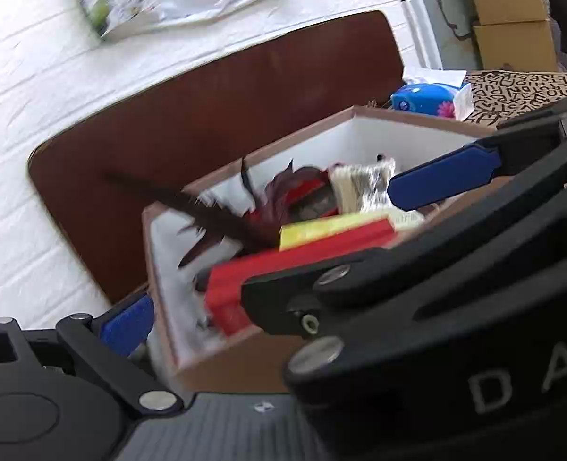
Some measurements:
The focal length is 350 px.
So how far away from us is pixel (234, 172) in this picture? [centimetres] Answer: Somewhere near 39.6cm.
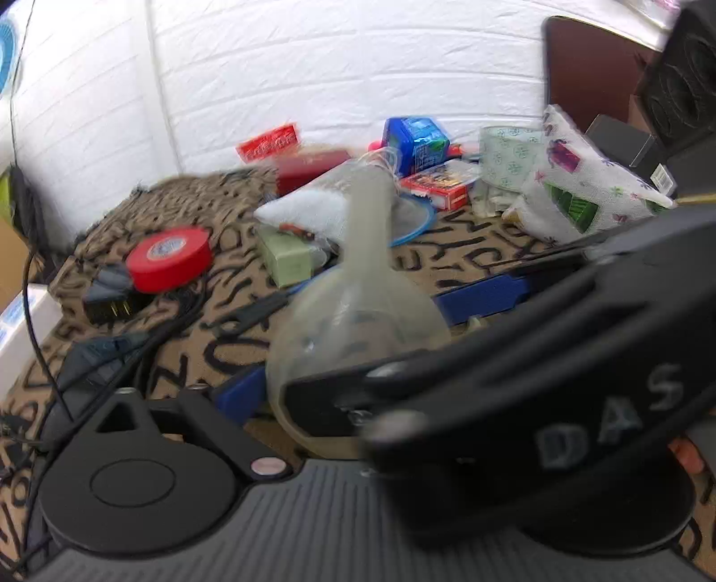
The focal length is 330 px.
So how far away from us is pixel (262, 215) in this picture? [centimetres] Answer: Somewhere near 21.0cm.
